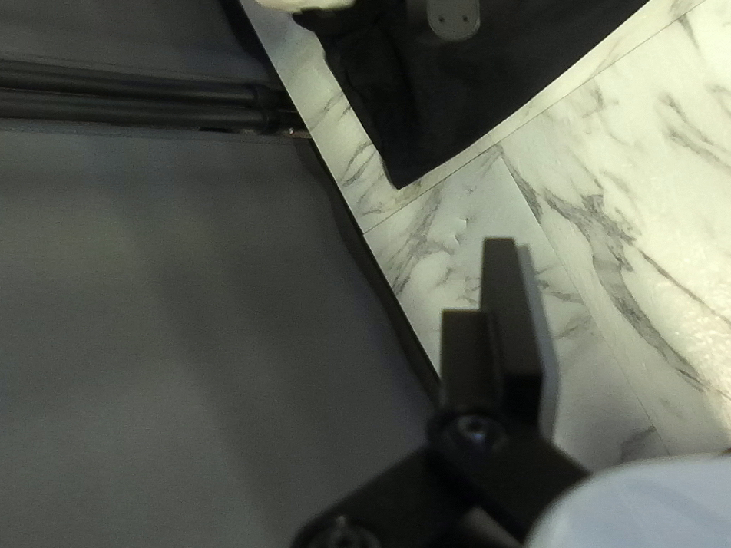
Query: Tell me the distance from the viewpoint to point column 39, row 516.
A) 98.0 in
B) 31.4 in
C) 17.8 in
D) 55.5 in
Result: C
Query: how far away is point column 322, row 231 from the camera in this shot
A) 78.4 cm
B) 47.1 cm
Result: A
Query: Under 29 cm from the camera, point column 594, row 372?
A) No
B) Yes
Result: A
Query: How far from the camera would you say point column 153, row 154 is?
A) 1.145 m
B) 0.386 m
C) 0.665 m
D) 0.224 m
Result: C
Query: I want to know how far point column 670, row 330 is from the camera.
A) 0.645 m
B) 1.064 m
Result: A
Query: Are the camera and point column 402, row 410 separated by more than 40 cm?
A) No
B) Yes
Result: B
